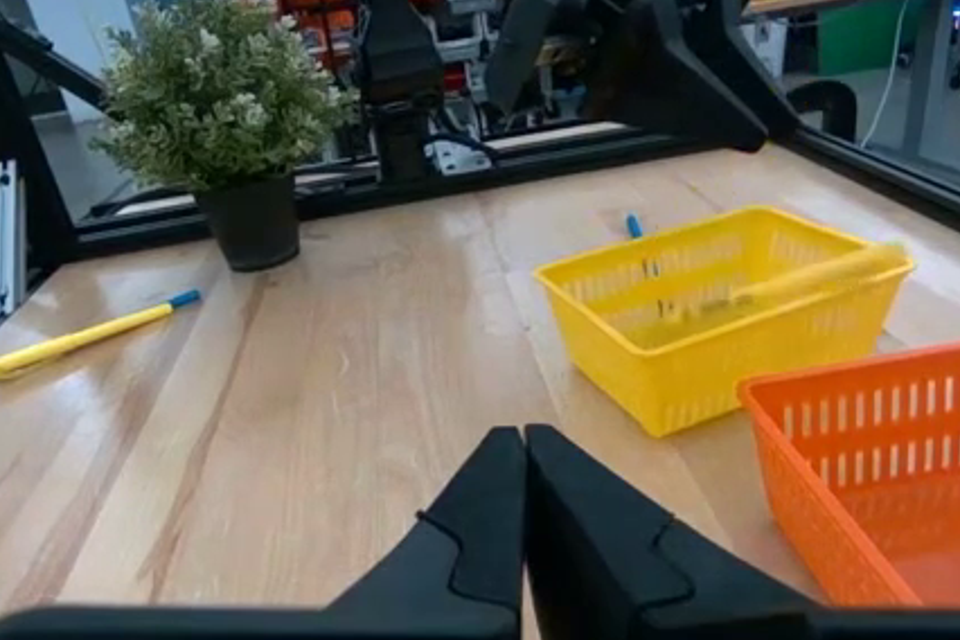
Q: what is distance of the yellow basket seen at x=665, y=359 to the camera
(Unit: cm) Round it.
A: That's 32 centimeters.
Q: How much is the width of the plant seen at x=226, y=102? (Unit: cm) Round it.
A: I'd say 17 centimeters.
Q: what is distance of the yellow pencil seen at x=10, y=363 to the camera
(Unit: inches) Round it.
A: Roughly 20 inches.
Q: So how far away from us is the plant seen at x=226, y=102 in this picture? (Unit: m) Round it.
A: Roughly 0.52 meters from the viewpoint.
